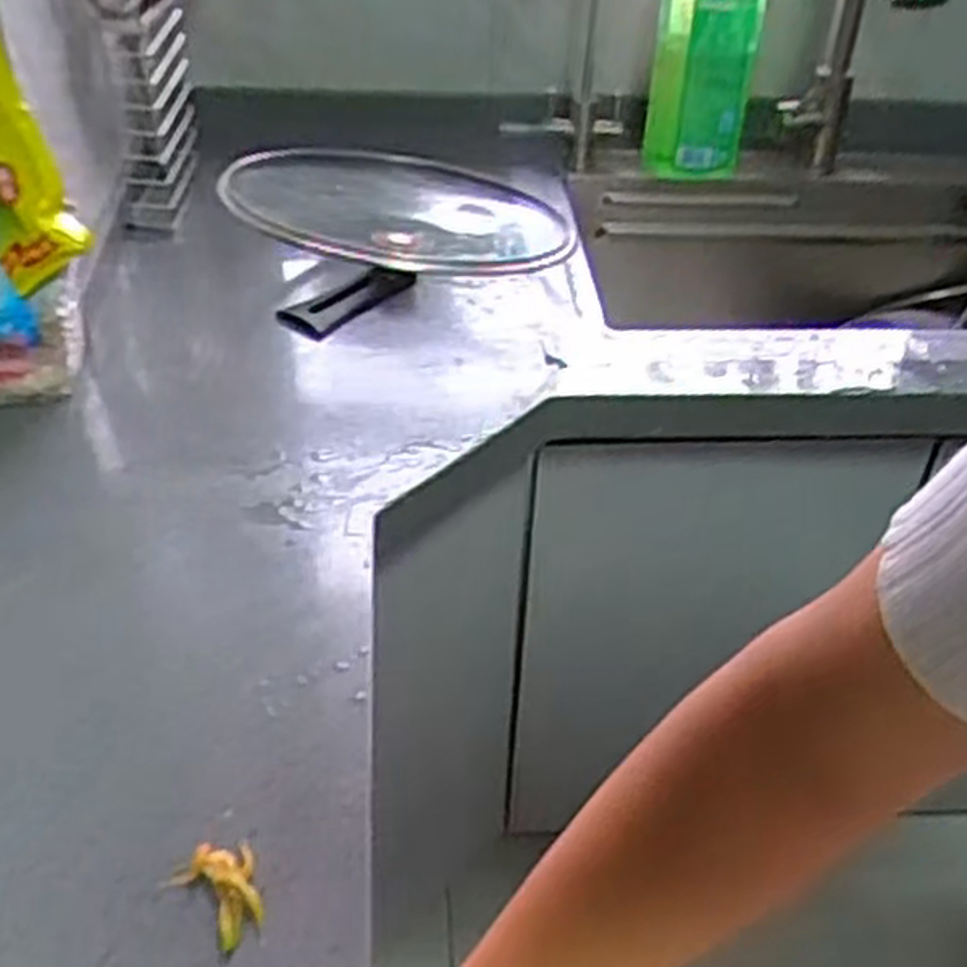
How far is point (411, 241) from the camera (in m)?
0.998
